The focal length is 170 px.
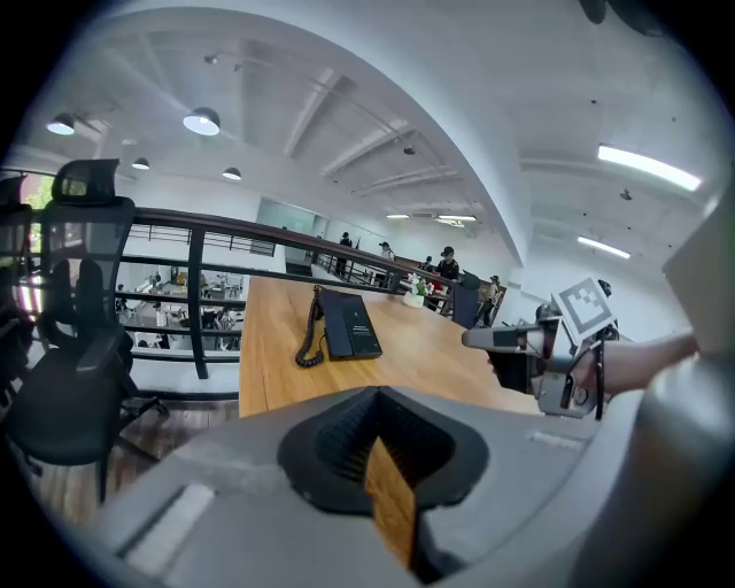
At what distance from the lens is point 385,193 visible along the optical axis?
19.132 feet

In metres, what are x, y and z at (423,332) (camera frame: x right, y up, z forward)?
(0.217, -0.140, 0.697)

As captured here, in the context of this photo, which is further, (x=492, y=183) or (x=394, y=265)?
(x=492, y=183)

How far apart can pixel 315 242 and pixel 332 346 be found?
760mm

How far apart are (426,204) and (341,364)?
20.540 feet

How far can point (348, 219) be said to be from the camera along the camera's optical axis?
6.698m

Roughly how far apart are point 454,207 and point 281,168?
5916 mm

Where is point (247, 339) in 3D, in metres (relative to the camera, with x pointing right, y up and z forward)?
(-0.274, -0.090, 0.333)

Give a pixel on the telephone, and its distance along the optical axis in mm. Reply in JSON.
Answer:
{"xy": [348, 326], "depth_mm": 410}

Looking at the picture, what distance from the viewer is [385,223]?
22.476 feet

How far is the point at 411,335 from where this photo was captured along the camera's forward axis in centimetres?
63.2

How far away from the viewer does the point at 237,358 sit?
0.919 m

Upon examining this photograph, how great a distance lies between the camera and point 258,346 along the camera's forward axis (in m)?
0.329

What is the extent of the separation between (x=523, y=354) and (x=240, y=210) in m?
7.185

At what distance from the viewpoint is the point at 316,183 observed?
5.688 metres

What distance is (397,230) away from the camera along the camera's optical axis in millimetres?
6720

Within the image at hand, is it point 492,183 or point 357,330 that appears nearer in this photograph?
point 357,330

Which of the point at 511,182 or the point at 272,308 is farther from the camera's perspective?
the point at 511,182
